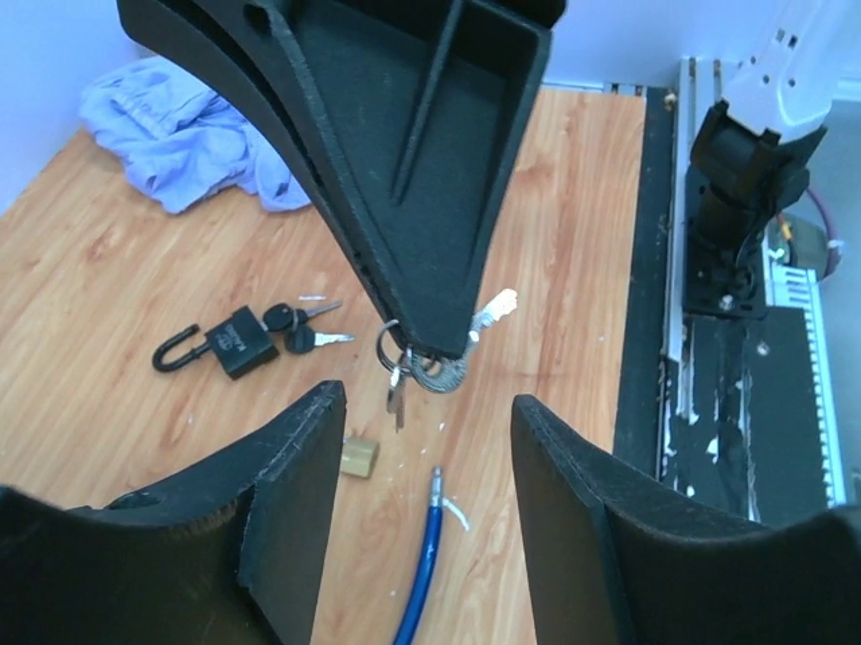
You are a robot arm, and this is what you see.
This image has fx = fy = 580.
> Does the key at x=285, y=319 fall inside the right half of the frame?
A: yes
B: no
B
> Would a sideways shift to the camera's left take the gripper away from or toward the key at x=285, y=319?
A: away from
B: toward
B
